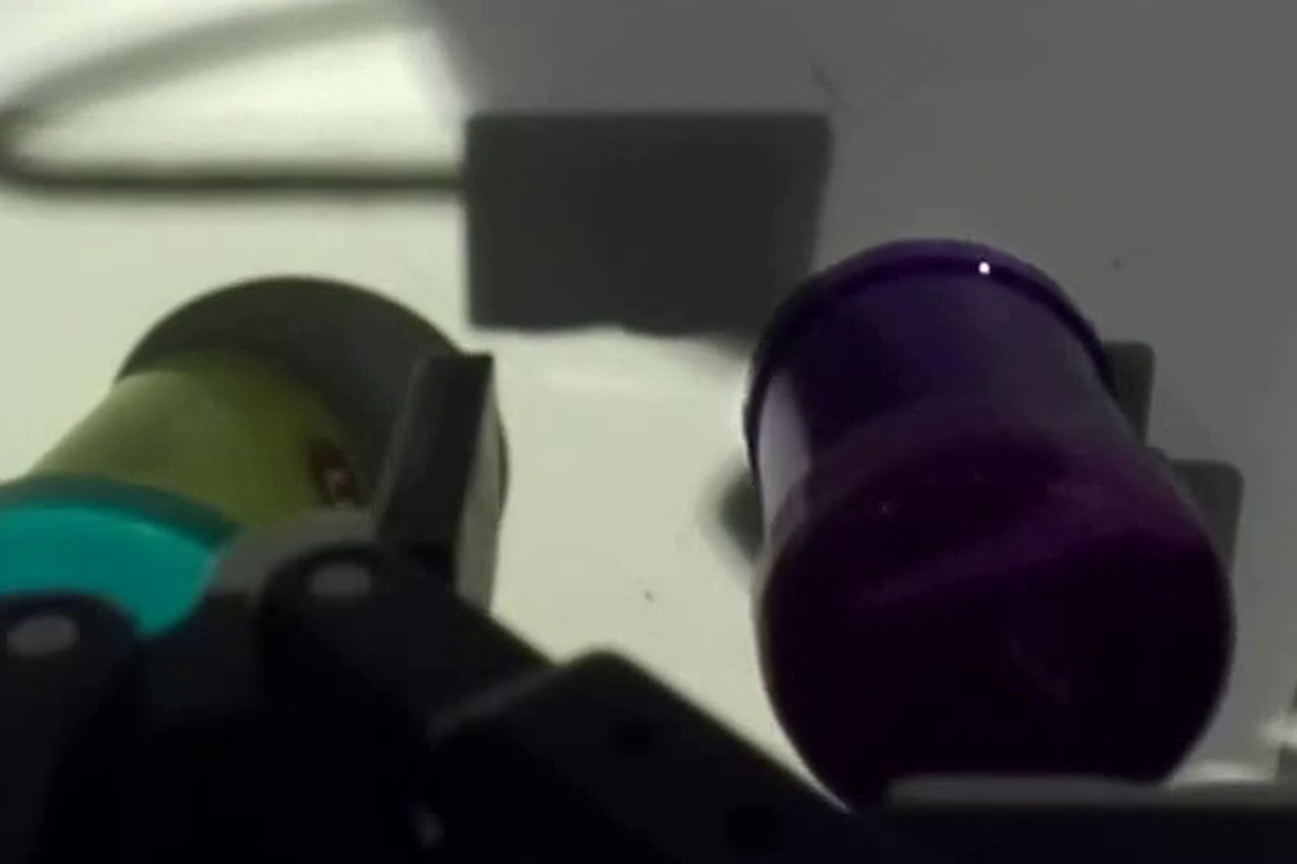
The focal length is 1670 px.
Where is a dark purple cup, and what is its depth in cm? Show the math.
Pixel: (969, 498)
Edge pixels: (763, 530), (1192, 498)
Size in the image = √((1192 - 763)² + (530 - 498)²) = 430 px
True size ≈ 4.0 cm
Distance = focal length · true size / size in the image = 1670 · 4.0 / 430 = 15.5 cm
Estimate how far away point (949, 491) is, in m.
0.154
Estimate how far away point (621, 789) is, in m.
0.087
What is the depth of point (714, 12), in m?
0.197
